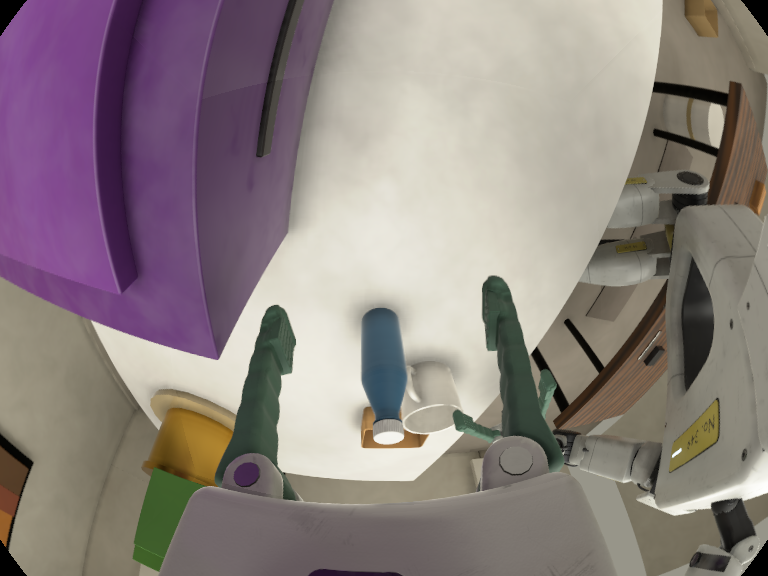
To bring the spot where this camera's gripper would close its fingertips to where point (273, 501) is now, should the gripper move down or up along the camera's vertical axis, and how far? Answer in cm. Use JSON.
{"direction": "down", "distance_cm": 3.4}

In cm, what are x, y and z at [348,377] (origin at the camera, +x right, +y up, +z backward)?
(-6.9, -17.3, -51.4)

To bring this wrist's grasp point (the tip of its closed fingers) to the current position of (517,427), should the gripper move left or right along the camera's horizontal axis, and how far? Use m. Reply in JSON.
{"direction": "right", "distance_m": 0.040}

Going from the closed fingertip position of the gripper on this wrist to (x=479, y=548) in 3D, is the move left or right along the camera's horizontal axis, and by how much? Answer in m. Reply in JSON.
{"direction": "right", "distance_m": 0.017}

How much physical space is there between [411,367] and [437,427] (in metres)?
0.142

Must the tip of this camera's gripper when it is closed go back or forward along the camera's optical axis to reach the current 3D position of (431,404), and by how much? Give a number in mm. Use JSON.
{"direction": "forward", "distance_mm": 239}

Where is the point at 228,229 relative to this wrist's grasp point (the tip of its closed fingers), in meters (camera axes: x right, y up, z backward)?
(-0.097, 0.052, 0.026)

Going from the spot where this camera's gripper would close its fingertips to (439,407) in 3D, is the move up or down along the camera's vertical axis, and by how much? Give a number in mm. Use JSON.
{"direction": "down", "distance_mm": 223}

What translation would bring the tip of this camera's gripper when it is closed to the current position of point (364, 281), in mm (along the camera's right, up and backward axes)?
(-28, 25, -217)

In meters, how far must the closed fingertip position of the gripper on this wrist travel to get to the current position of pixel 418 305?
0.253

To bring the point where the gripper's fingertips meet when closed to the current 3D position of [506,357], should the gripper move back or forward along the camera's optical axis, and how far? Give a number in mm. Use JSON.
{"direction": "back", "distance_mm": 74}

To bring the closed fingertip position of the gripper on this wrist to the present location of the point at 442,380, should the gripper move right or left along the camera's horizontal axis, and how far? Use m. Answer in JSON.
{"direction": "right", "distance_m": 0.102}

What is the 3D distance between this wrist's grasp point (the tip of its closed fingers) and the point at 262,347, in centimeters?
7.8

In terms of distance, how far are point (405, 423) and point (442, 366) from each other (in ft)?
0.413

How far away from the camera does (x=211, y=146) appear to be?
0.102 m

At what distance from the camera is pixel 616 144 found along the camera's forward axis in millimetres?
278

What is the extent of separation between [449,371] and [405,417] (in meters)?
0.125

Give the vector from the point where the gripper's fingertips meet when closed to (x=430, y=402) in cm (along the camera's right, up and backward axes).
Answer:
(7.5, -17.0, -24.2)

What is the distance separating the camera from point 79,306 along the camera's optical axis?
129mm

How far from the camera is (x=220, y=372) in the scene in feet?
1.636
